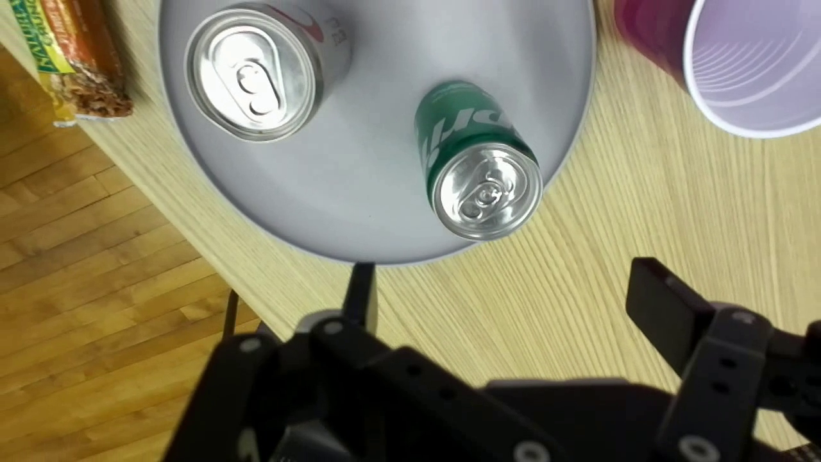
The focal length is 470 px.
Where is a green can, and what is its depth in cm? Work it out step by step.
Position in the image: (480, 164)
Endpoints: (427, 193), (515, 130)
Apparent size = sqrt((515 - 427)**2 + (193 - 130)**2) = 108 px
True size ~ 5.2 cm
Depth = focal length * true size / apparent size = 470 * 5.2 / 108 = 22.6 cm
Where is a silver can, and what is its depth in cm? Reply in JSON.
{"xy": [269, 49], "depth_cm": 19.2}
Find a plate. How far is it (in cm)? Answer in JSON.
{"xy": [326, 185], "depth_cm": 33.4}
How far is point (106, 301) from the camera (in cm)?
134.3
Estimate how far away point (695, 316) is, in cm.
12.6
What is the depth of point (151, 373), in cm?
148.5
